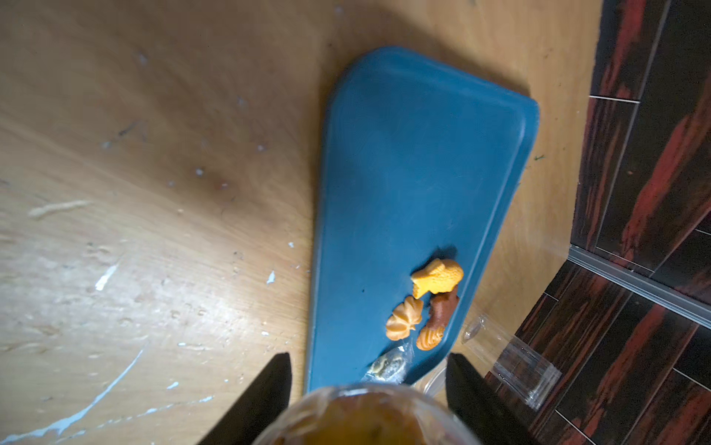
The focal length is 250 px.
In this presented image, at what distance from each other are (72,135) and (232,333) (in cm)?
10.6

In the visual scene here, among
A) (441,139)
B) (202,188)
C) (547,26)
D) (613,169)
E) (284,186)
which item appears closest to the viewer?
(202,188)

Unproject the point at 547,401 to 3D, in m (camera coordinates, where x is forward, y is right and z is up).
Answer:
(0.620, 0.456, -0.411)

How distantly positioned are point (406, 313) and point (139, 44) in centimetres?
23.3

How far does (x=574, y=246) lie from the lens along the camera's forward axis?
671 millimetres

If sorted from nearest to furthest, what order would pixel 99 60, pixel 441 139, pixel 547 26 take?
pixel 99 60 → pixel 441 139 → pixel 547 26

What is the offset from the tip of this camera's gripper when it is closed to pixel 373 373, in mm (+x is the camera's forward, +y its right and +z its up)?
(153, 10, -88)

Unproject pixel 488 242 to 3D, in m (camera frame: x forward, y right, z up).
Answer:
(0.283, 0.141, -0.018)

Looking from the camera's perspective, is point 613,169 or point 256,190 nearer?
point 256,190

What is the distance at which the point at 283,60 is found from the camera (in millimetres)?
101

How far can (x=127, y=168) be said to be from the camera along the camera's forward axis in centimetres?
8.7

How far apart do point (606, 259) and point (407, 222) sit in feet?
2.40

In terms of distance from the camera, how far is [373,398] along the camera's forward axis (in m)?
0.07

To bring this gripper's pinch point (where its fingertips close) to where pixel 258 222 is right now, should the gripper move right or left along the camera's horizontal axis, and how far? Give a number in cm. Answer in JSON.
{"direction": "left", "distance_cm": 5.2}

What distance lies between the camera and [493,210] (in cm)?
27.1

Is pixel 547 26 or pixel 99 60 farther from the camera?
pixel 547 26

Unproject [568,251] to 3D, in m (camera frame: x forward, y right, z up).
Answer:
(0.658, 0.540, -0.063)

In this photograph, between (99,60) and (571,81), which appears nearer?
(99,60)

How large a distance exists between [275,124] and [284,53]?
0.03 m

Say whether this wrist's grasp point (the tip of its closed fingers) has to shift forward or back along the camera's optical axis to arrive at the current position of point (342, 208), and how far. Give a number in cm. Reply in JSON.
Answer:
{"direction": "forward", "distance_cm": 5.2}

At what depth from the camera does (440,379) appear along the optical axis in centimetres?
8.5

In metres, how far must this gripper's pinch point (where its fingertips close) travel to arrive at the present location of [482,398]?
0.04

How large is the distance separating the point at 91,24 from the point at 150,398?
151 mm

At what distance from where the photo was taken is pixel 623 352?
0.59m

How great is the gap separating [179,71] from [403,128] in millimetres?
110

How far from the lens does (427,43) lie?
139mm

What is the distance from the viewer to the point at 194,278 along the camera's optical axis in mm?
116
